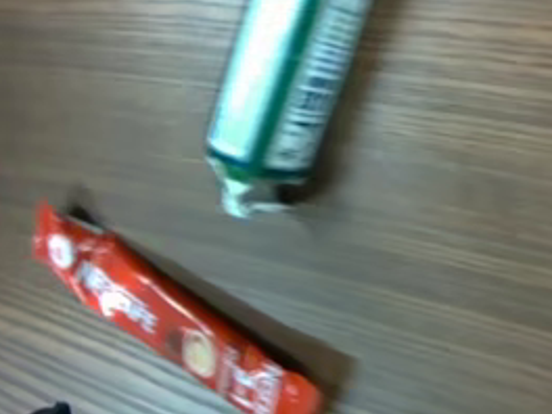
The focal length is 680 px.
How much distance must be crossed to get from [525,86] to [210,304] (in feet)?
0.49

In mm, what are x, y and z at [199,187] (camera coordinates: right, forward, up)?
(-29, 279, 8)

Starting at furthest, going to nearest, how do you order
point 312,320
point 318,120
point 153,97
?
point 153,97
point 312,320
point 318,120

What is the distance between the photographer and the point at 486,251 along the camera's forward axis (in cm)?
21.8

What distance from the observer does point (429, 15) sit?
0.725 feet

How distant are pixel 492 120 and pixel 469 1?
0.04m

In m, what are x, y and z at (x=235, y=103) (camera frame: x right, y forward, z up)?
(-0.012, 0.226, 0.034)

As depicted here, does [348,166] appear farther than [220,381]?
No

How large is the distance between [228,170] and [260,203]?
2.5cm

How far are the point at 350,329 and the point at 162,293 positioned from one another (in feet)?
0.26

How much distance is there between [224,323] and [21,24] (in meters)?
0.17

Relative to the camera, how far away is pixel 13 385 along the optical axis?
1.153ft

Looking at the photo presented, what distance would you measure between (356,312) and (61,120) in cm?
16.2

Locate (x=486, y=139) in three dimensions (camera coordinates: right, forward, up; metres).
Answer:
(0.069, 0.214, 0.022)

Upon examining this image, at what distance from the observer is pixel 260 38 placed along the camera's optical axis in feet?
0.72

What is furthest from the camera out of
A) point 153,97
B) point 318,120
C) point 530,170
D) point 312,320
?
point 153,97

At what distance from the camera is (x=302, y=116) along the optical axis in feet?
0.74

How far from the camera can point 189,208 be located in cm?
28.3

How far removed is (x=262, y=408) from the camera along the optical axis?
25.9 cm

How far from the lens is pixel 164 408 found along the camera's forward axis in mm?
301

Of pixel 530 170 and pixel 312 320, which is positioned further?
pixel 312 320

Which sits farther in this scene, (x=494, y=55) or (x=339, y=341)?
(x=339, y=341)

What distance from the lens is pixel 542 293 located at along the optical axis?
209mm
